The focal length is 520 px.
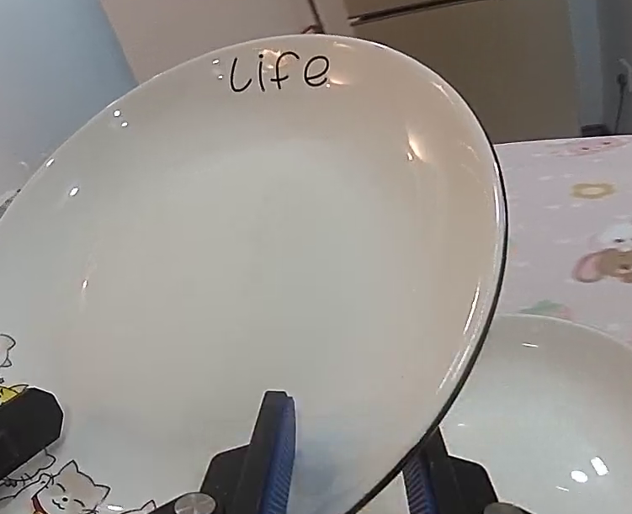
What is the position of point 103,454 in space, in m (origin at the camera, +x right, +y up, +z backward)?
(-0.068, -0.061, -0.145)

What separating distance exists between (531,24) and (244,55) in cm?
110.8

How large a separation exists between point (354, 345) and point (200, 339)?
0.053m

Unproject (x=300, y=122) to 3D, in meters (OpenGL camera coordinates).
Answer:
(-0.006, 0.050, -0.187)

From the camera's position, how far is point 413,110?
0.155 meters

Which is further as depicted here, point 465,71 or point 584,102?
point 584,102

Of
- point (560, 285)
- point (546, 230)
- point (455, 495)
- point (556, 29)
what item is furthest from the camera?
point (556, 29)

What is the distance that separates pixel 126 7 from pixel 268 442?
196.4 cm

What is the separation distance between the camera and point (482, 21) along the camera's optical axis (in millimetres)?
1079

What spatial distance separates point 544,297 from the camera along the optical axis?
29.4 centimetres

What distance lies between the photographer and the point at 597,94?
1.609 meters

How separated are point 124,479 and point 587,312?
10.22 inches

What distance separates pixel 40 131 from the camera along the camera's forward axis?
2827 millimetres

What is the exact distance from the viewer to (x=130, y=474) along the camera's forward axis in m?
0.137

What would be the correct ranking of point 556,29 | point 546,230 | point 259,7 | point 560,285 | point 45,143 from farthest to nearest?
point 45,143 > point 259,7 > point 556,29 > point 546,230 > point 560,285

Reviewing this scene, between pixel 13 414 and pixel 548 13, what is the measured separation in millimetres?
1259

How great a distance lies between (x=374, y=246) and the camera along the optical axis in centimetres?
14.8

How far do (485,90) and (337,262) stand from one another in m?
1.184

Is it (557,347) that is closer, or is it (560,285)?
(557,347)

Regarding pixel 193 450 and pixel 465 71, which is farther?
pixel 465 71

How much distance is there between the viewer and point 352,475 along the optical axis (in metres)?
0.100

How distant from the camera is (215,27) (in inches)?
65.76

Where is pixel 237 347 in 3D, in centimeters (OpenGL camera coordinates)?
(-2.4, -2.7, -15.2)
